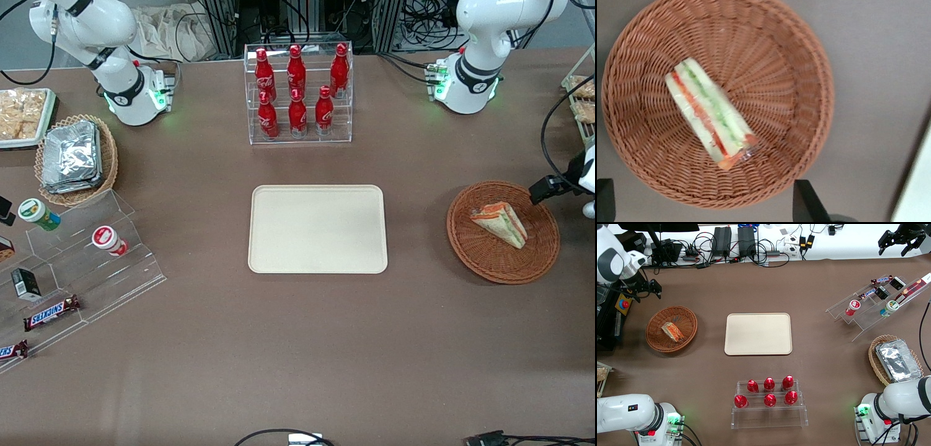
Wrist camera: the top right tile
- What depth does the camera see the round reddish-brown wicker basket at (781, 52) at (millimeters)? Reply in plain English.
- In camera coordinates, the round reddish-brown wicker basket at (781, 52) has a depth of 412 millimeters.
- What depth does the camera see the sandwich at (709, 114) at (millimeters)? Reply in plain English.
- In camera coordinates, the sandwich at (709, 114) has a depth of 347 millimeters.
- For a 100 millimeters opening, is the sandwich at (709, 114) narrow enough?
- Yes
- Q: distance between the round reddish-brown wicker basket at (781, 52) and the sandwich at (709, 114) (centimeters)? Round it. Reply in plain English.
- A string stretched from the round reddish-brown wicker basket at (781, 52) to the sandwich at (709, 114) would measure 14 centimeters.
